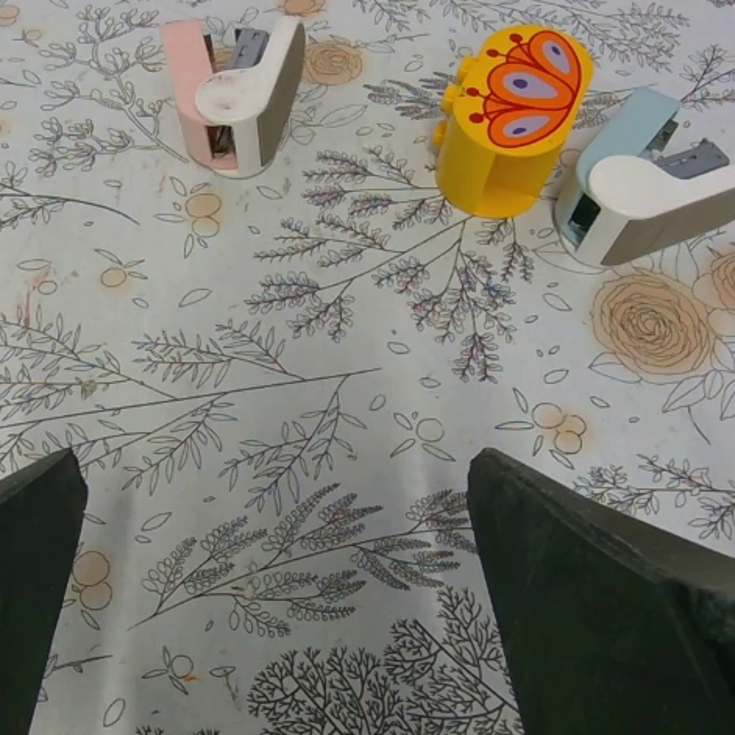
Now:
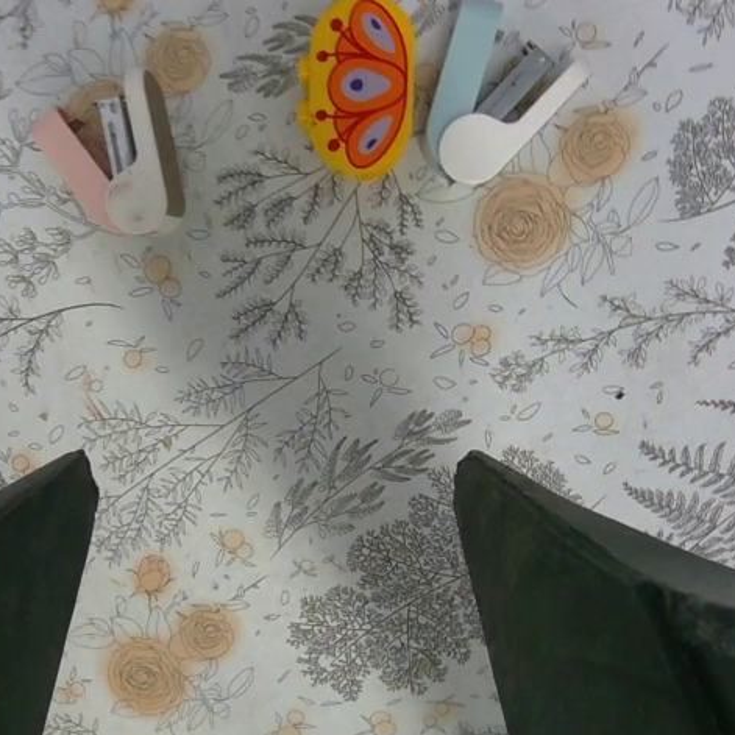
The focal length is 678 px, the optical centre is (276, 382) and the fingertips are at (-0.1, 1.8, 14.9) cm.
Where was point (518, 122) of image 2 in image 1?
[690, 180]
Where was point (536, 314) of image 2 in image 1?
[652, 431]
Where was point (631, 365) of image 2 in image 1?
out of view
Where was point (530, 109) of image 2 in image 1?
[705, 174]
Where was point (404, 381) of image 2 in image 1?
[450, 443]
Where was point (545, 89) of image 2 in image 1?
[723, 167]
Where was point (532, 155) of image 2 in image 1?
[677, 264]
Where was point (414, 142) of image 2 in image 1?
[545, 205]
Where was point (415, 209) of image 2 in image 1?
[527, 263]
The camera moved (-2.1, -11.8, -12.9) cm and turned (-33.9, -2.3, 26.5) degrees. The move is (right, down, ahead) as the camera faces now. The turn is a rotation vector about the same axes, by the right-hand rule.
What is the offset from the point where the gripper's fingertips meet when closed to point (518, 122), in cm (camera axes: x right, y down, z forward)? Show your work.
Same point in image 1: (690, 180)
Lens distortion: small
Corrected for the turn = (690, 180) rotated by (33.9, 2.3, -26.5) degrees = (661, -818)
Shift in y = -818 - 122 = -940 px
Pixels from centre = -818 - 382 = -1200 px
Depth = (focal length × move down - pixels from centre × move ahead) / shift = (678 × (-11.8) - (-1200) × (-12.9)) / (-940) = (-8000.4 - 15480) / (-940) = -23480.4 / (-940) = 25.0 cm
Right of the camera = (x - centre x) × depth / focal length = (518 - 276) × 25.0 / 678 = 8.9 cm
Down from the camera = (y - centre y) × depth / focal length = (122 - 382) × 25.0 / 678 = -9.6 cm
From the fingertips = (right, down, depth) - fingertips = (8.9, -9.6, 25.0) - (-0.1, 1.8, 14.9) = (9.0, -11.4, 10.1) cm
Between the fingers? no
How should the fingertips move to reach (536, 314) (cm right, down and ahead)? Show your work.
Same point in image 1: (652, 431)
Lens distortion: small
Corrected for the turn = (652, 431) rotated by (33.9, 2.3, -26.5) degrees = (655, -246)
Shift in y = -246 - 314 = -560 px
Pixels from centre = -246 - 382 = -628 px
Depth = (focal length × move down - pixels from centre × move ahead) / shift = (678 × (-11.8) - (-628) × (-12.9)) / (-560) = (-8000.4 - 8101.2) / (-560) = -16101.6 / (-560) = 28.8 cm
Right of the camera = (x - centre x) × depth / focal length = (536 - 276) × 28.8 / 678 = 11.0 cm
Down from the camera = (y - centre y) × depth / focal length = (314 - 382) × 28.8 / 678 = -2.9 cm
From the fingertips = (right, down, depth) - fingertips = (11.0, -2.9, 28.8) - (-0.1, 1.8, 14.9) = (11.1, -4.7, 13.9) cm
Between the fingers? no
